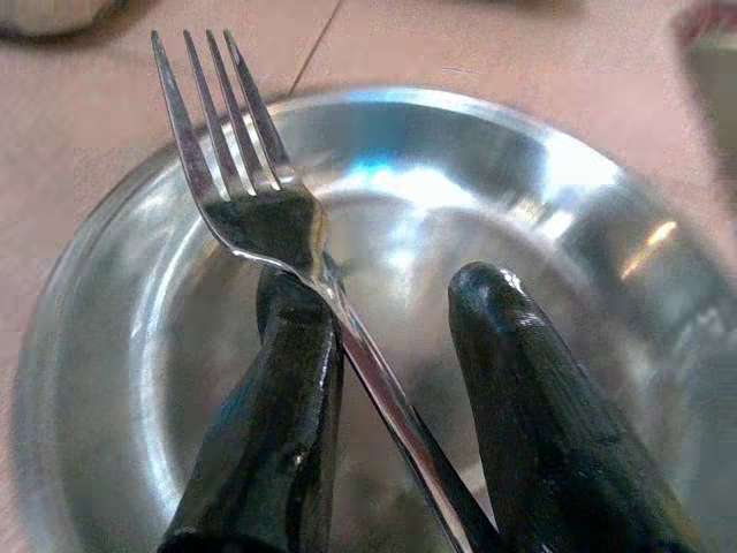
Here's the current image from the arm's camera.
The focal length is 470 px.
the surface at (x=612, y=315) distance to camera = 149 mm
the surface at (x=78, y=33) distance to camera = 194 mm
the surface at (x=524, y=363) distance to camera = 70 mm
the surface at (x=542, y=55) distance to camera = 227 mm
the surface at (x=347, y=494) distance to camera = 112 mm
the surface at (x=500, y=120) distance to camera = 167 mm
